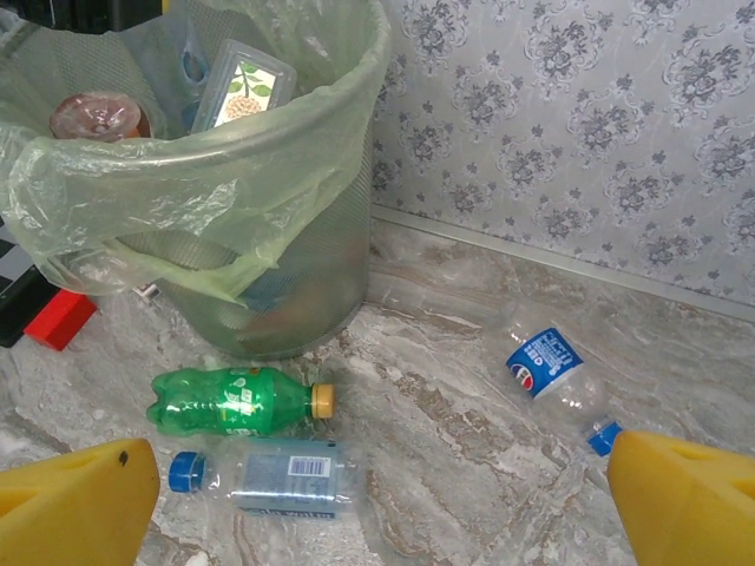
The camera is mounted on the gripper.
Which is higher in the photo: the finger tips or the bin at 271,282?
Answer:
The bin at 271,282 is higher in the photo.
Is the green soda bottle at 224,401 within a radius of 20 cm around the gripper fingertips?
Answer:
No
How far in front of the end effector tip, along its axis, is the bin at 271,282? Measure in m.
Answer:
0.245 m forward.
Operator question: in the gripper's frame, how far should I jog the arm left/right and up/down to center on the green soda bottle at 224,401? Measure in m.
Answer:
The in-plane displacement from the gripper axis to the green soda bottle at 224,401 amounts to 0.132 m left and 0.186 m down.
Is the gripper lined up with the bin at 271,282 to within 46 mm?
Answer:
No
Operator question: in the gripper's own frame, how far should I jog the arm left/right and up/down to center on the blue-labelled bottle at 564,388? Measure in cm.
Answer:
Move the gripper 16.3 cm right and 18.3 cm down.
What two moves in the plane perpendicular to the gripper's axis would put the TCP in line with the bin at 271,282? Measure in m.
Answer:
The alignment correction needed for the bin at 271,282 in gripper coordinates is 0.081 m left and 0.075 m down.
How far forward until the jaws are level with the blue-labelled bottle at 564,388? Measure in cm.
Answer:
25.5 cm or so.
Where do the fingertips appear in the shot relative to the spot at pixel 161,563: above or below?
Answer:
The fingertips appear above the spot at pixel 161,563 in the shot.
